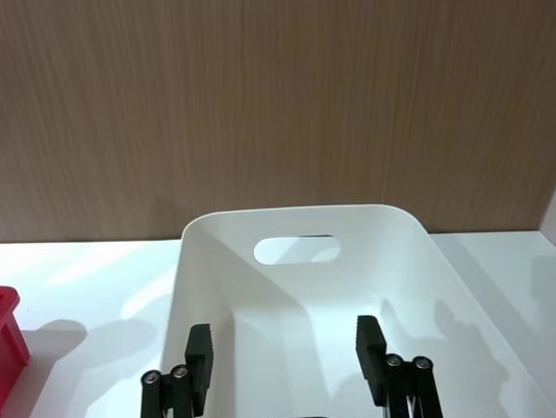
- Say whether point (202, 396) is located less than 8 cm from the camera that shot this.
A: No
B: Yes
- A
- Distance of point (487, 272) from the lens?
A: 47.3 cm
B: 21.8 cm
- A
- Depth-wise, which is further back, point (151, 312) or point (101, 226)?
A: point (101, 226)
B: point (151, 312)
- A
